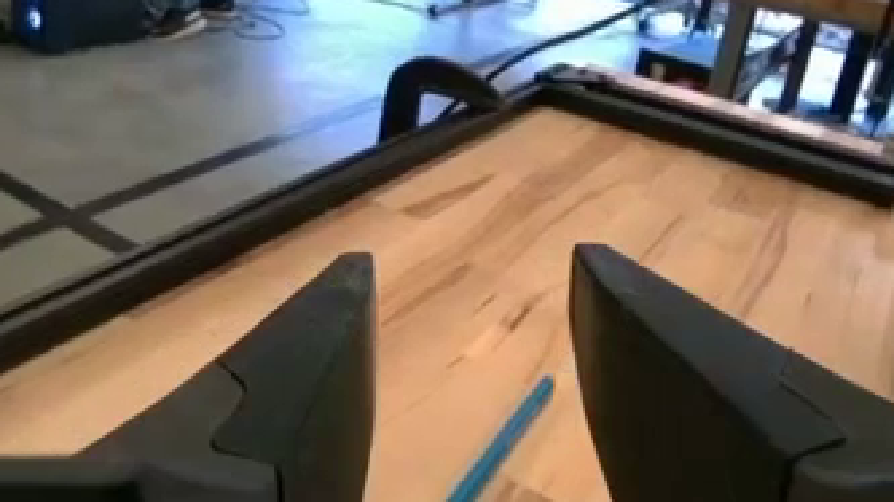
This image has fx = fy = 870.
> Along the tool's pointing axis, how far past the tip is the blue pencil at (468, 489), in mm?
174 mm ahead.
